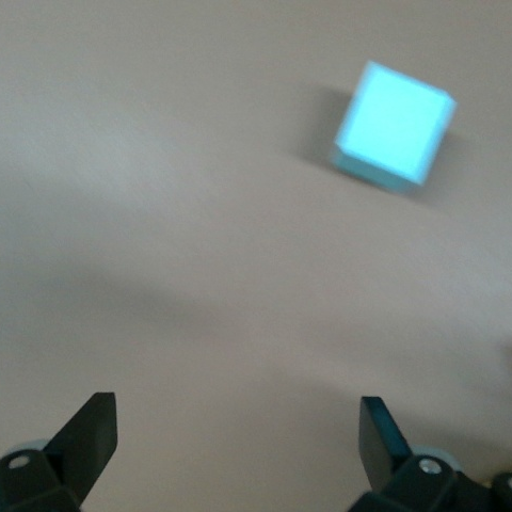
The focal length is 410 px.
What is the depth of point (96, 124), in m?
0.348
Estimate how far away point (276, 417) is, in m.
0.348
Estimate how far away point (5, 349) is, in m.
0.357
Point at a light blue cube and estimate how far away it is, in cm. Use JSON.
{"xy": [397, 117], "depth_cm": 27.7}
